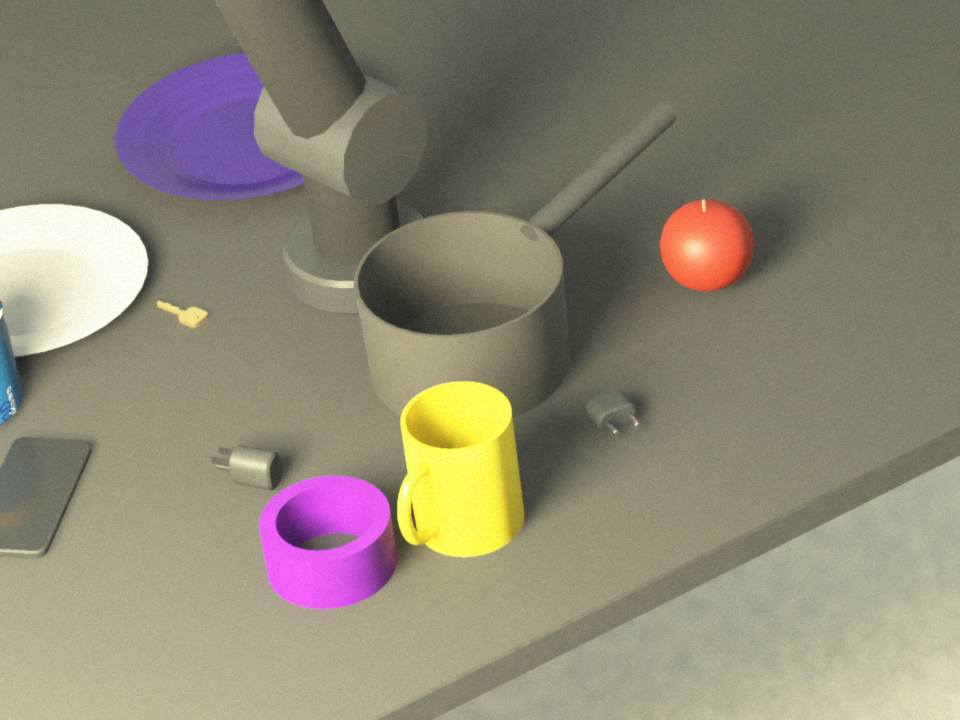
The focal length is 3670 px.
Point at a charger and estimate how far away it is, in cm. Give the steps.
Pixel: (612, 411)
Endpoints: (593, 420), (634, 405)
Span in pixels = sqrt((634 - 593)^2 + (420 - 405)^2) = 44 px
Physical span ≈ 3.5 cm
Depth = focal length * physical span / span in pixels = 3670 * 3.5 / 44 = 291.9 cm
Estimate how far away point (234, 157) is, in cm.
329.4
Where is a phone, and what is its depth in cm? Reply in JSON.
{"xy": [37, 492], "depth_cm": 293.9}
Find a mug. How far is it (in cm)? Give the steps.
Pixel: (460, 470)
Endpoints: (461, 382), (461, 555)
Span in pixels = 555 - 382 = 173 px
Physical span ≈ 13.4 cm
Depth = focal length * physical span / span in pixels = 3670 * 13.4 / 173 = 284.3 cm
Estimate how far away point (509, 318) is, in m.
3.063
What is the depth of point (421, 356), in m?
2.921
